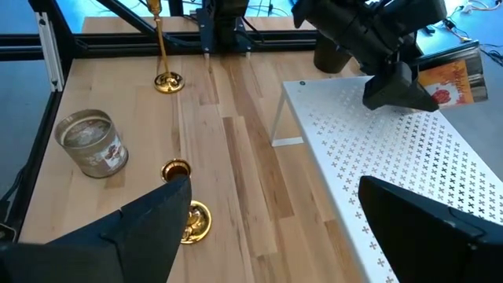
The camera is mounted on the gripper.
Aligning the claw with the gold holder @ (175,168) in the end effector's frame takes 100 millimeters left and 70 millimeters down.
